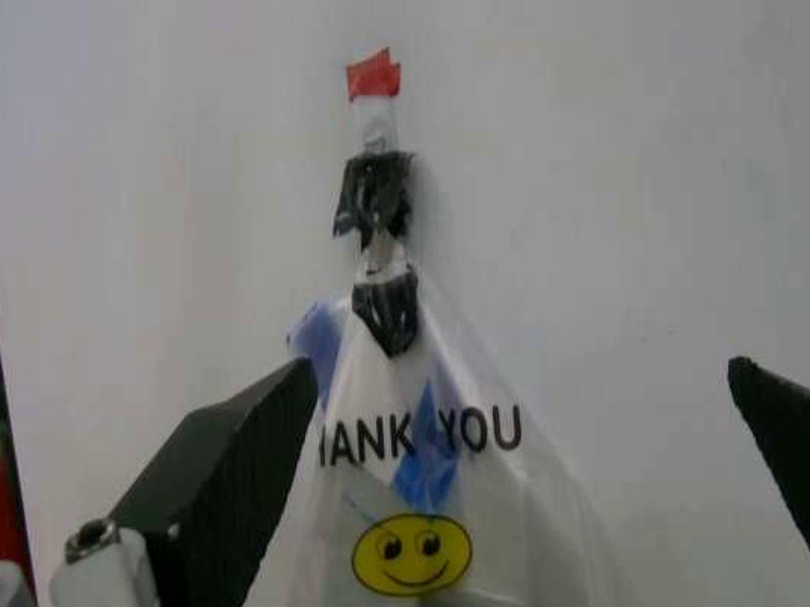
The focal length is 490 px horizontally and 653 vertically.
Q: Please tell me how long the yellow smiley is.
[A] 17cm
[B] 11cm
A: B
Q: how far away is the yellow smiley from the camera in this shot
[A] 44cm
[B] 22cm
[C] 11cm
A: A
